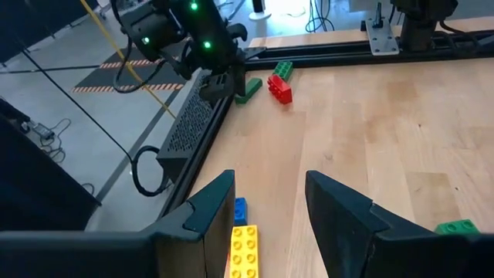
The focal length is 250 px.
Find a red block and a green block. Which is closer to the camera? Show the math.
Red block: pixel (280, 89), depth ~ 47.4 cm
Green block: pixel (461, 227), depth ~ 25.6 cm
Comparison: 25.6 < 47.4
Closer to the camera: green block
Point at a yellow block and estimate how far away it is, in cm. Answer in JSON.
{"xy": [244, 251], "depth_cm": 28.4}
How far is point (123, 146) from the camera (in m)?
1.873
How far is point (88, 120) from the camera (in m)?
2.264
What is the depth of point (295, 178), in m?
0.362
